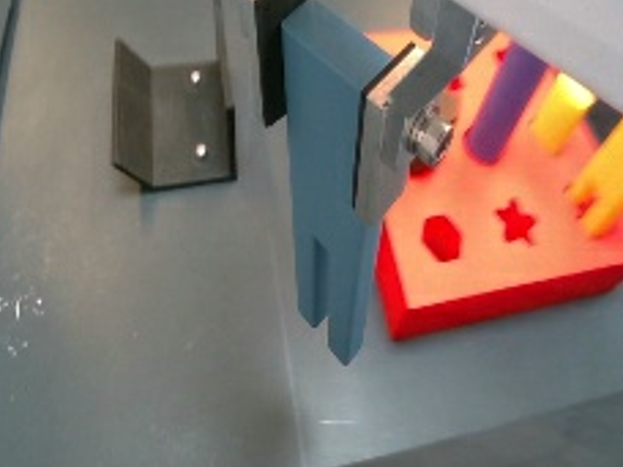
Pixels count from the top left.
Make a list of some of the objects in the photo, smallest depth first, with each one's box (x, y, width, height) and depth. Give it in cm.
purple peg: [465, 44, 81, 120], 33.4 cm
yellow peg: [530, 74, 66, 82], 36.6 cm

